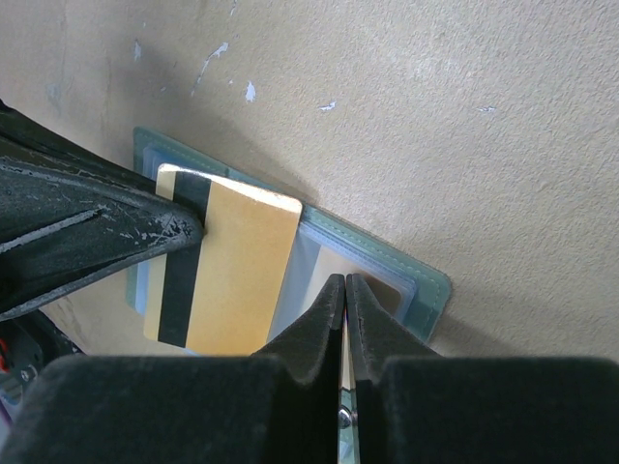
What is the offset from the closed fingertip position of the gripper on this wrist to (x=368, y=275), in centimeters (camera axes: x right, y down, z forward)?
(0.9, -0.2, 0.4)

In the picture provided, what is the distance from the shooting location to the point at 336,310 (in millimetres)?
106

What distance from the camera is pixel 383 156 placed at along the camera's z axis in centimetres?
14.0

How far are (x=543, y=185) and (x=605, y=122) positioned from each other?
0.022m

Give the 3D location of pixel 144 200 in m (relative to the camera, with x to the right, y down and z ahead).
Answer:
(-0.059, -0.011, 0.157)

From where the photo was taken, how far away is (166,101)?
198 mm

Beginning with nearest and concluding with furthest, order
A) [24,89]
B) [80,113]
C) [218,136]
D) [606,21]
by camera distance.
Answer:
[606,21] → [218,136] → [80,113] → [24,89]

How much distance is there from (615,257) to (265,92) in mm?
130

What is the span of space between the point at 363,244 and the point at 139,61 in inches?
5.39

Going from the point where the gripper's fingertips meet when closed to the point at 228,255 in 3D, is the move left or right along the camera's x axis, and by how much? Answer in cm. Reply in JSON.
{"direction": "left", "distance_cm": 4.6}

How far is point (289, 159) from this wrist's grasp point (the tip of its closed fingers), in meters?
0.053

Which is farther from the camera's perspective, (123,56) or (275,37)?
(123,56)

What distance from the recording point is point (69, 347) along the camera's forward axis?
330mm

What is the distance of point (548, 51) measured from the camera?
0.344 ft

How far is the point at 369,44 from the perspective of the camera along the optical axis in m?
0.134

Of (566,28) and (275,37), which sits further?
(275,37)

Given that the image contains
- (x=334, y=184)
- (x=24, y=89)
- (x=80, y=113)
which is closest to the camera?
(x=334, y=184)

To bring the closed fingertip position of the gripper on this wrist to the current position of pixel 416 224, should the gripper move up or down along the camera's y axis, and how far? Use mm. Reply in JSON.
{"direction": "up", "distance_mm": 20}

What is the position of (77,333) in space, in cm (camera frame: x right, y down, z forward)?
(-16.8, 7.4, 32.0)

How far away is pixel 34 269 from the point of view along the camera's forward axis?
0.526 ft

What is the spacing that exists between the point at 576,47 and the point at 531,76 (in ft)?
0.040

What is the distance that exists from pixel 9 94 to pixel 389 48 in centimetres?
26.5

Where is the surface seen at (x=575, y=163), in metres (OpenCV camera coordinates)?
(0.072, -0.019, 0.107)

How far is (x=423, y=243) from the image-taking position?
0.457 feet

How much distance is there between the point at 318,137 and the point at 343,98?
0.68 inches

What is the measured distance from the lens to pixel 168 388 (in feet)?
0.109

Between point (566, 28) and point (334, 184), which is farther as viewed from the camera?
point (334, 184)
